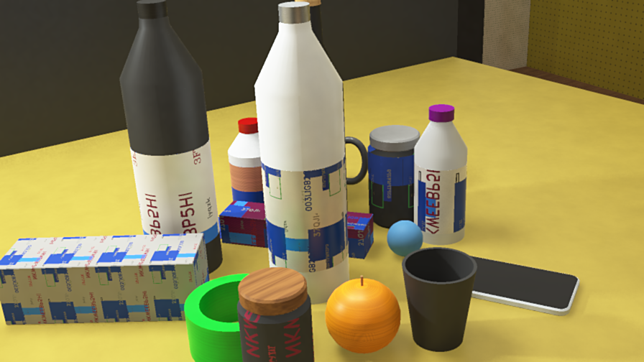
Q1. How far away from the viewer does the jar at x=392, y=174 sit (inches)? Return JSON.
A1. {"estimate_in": 36.0}

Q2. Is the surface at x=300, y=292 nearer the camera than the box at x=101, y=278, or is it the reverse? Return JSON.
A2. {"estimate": "surface at x=300, y=292"}

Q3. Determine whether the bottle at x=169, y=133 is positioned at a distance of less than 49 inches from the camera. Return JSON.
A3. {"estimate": true}

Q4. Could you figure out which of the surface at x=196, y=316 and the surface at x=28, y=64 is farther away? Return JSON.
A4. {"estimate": "surface at x=28, y=64"}

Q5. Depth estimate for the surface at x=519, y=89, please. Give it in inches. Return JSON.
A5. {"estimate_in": 59.0}

